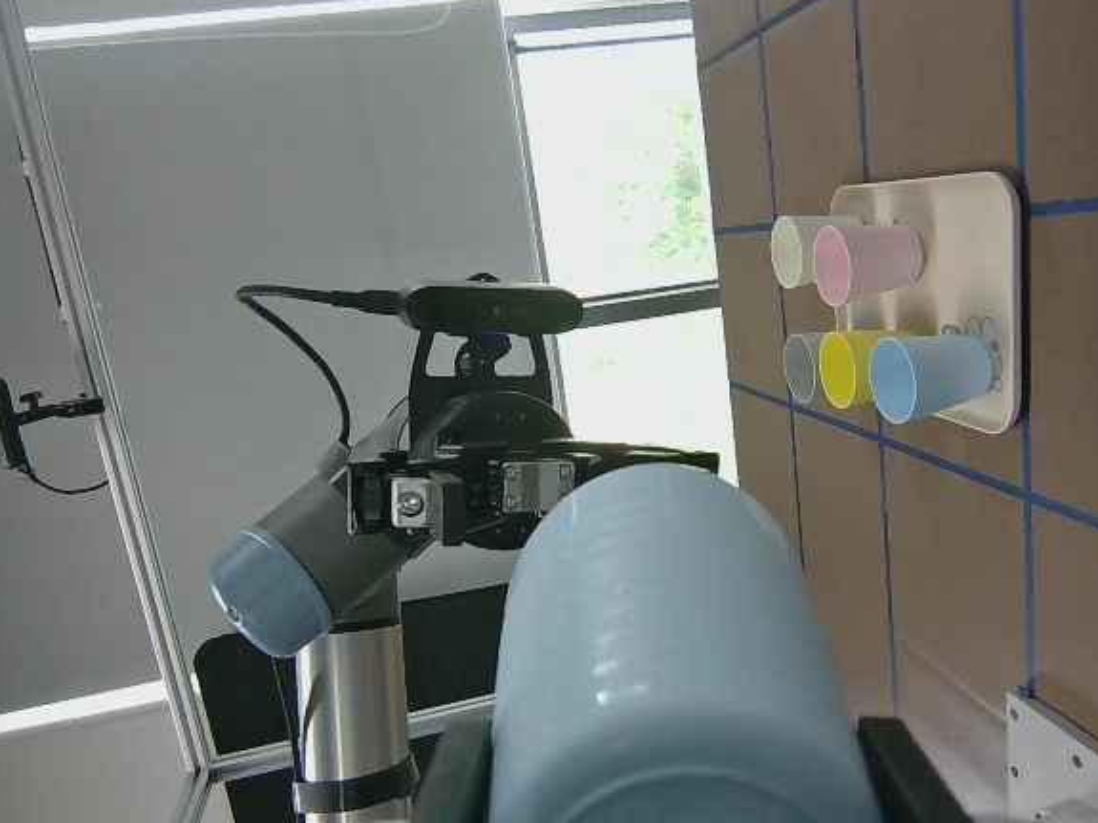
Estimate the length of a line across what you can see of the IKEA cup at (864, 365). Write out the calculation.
True size ≈ 6.9 cm
Edges: (864, 331), (864, 401)
Apparent size = 401 - 331 = 70 px
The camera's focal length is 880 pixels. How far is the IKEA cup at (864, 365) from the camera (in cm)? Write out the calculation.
Depth = focal length × true size / apparent size = 880 × 6.9 / 70 = 86.7 cm
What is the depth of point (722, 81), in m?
1.244
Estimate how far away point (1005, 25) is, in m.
0.678
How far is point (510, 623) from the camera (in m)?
0.156
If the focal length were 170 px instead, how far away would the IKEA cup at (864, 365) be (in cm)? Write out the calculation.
Depth = focal length × true size / apparent size = 170 × 6.9 / 70 = 16.8 cm
